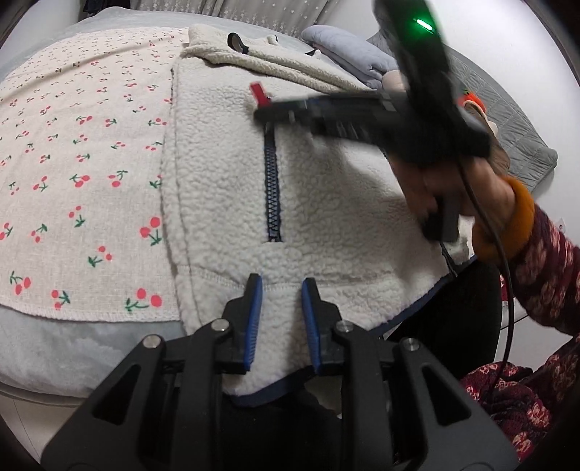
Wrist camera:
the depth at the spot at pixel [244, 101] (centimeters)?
18.3 cm

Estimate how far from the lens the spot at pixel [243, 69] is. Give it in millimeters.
246 mm

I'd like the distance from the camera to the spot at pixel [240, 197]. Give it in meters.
0.128 m

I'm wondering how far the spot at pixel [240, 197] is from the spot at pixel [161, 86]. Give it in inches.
7.2 in

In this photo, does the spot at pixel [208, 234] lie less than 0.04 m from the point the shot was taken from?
no

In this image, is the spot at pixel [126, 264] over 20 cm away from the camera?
no

